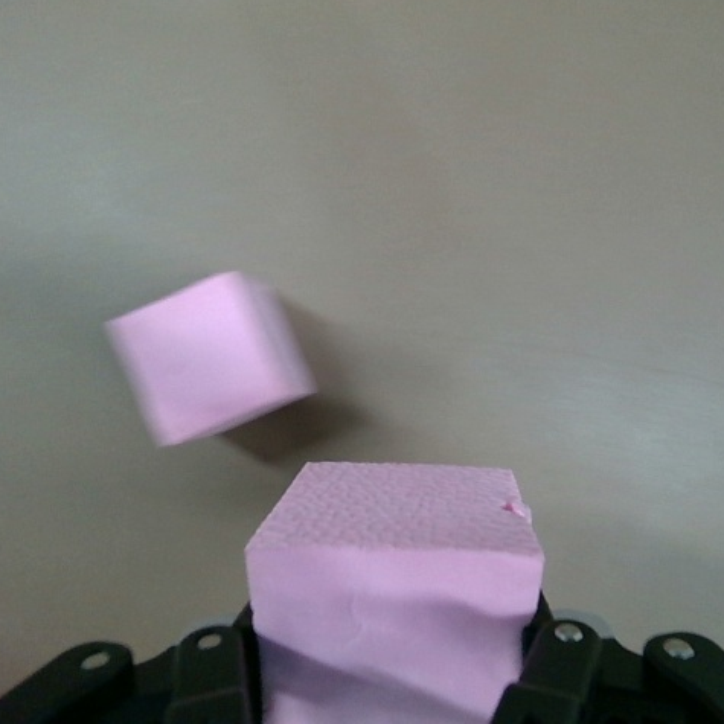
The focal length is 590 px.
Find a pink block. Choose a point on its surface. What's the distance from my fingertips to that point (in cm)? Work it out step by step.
Where the fingertips would meet: pixel (403, 575), depth ≈ 16.4 cm
Pink block: pixel (397, 575), depth ≈ 12.0 cm
Ahead = object depth − fingertip depth = 12.0 − 16.4 = -4.4 cm
Right of the fingertips ≈ 0.2 cm
Down from the fingertips ≈ -1.6 cm
Distance = √(ahead² + right² + down²) = √((-4.4)² + 0.2² + (-1.6)²) = 4.7 cm
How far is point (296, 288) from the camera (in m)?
0.325
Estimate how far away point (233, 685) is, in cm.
9.4
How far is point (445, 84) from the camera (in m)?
0.330
